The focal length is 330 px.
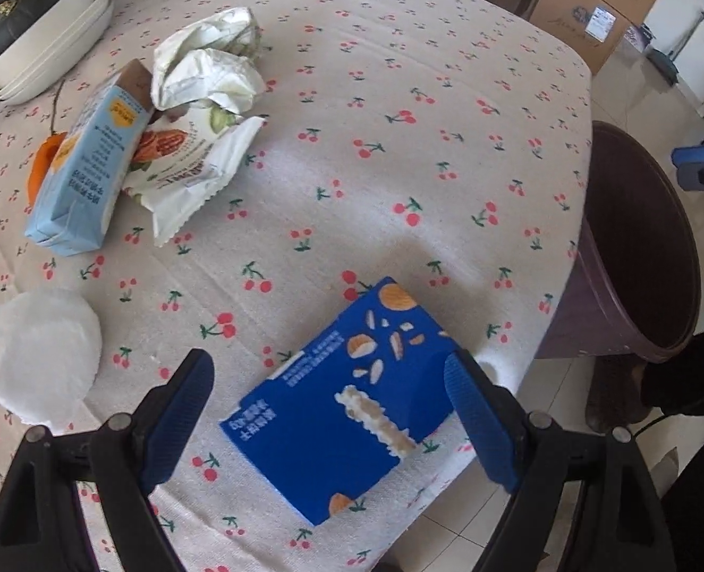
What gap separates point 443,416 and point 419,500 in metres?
0.049

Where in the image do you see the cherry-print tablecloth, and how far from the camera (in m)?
(395,91), 0.177 m

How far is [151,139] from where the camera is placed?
0.156 metres

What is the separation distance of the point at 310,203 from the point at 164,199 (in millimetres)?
72

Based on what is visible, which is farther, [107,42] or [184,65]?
[107,42]

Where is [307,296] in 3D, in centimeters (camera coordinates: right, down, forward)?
(-2.0, 0.5, 14.7)

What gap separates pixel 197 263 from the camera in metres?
0.146

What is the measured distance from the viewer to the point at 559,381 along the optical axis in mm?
469

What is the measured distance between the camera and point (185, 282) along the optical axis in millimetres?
142

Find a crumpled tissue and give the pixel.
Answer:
(31, 352)

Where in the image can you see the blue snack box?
(347, 405)

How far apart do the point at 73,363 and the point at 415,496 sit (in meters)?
0.163

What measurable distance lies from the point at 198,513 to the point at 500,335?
16.0cm

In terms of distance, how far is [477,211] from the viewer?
5.95 inches

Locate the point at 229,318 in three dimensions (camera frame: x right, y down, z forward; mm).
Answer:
(-55, 15, 140)

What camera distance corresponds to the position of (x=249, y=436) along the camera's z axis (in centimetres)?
10.1

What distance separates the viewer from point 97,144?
117mm

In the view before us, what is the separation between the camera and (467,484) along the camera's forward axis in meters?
0.412

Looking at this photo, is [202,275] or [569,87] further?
[569,87]

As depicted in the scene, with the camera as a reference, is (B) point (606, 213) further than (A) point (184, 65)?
Yes

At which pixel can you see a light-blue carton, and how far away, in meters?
(81,171), 0.110 meters
